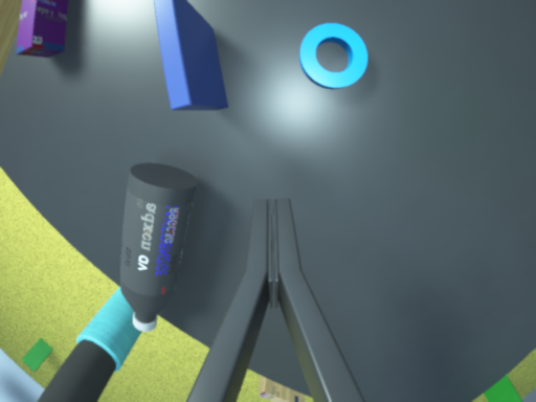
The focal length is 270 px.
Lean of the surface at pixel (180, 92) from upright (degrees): 90
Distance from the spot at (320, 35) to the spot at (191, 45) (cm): 11.0
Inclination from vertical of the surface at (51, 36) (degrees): 0
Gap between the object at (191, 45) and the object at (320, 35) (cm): 7.0
